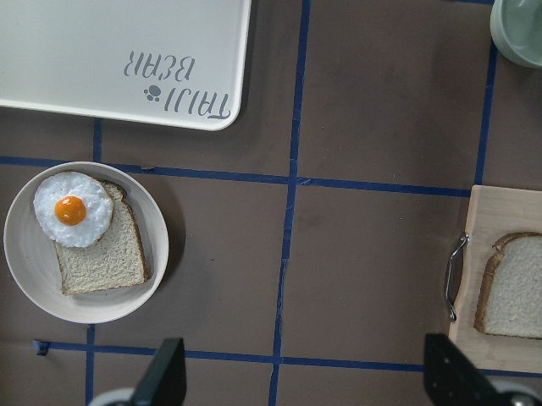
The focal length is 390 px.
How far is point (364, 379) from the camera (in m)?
0.52
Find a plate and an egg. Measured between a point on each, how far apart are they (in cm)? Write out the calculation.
Plate: at (30, 255), depth: about 48.7 cm
Egg: at (72, 202), depth: about 45.6 cm
Gap in the image plane: about 9.5 cm
Depth gap = 48.7 - 45.6 = 3.1 cm
Distance = sqrt(gap in the image plane^2 + depth gap^2) = sqrt(9.5^2 + 3.1^2) = 10.0 cm
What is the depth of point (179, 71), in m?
0.47
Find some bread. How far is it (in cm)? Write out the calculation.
Location: (509, 310)
Edge pixels: (508, 234), (508, 335)
Size in pixels = 335 - 234 = 101 px
Actual size: about 12.8 cm
Depth = focal length * actual size / size in pixels = 390 * 12.8 / 101 = 49.4 cm
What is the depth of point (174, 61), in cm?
47.3
